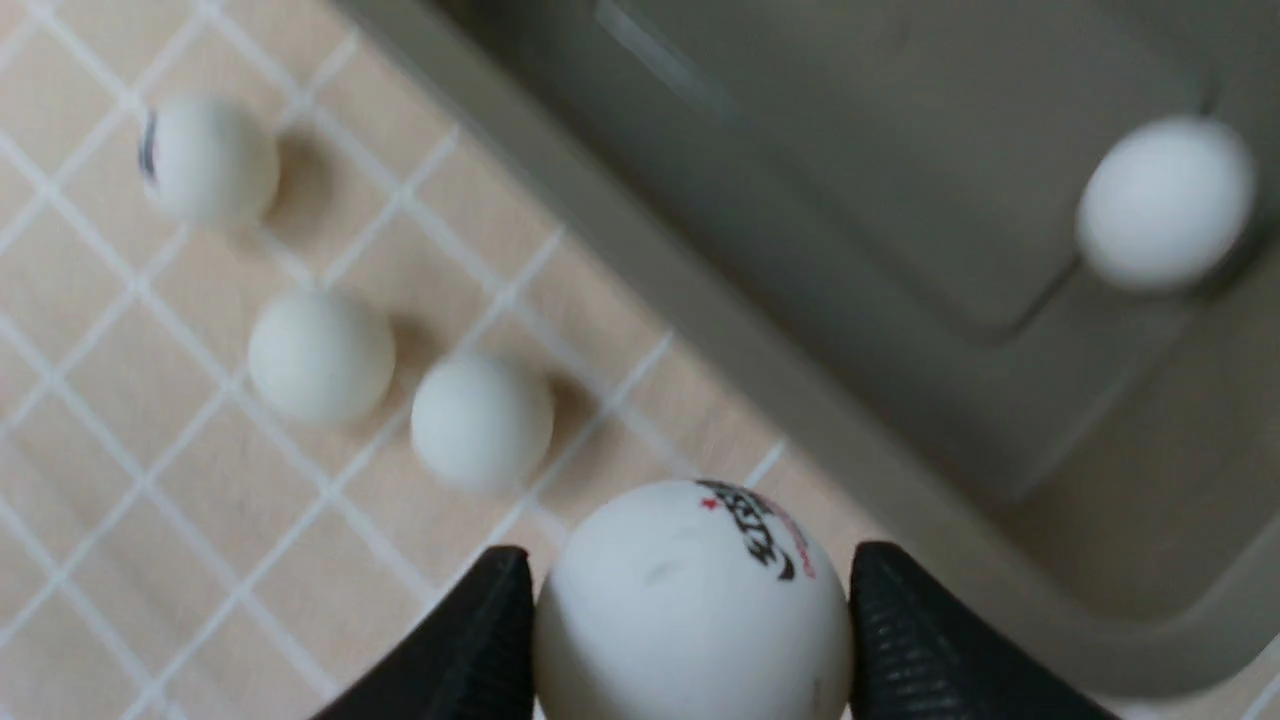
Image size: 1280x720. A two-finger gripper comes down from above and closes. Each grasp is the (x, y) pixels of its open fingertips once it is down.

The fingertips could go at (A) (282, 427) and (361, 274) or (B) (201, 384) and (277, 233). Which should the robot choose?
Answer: A

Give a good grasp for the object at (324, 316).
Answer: [[311, 458], [369, 267]]

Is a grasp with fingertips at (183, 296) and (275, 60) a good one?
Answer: Yes

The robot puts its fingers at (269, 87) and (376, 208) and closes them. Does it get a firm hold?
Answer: No

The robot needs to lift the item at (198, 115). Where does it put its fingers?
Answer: [[172, 285], [297, 71]]

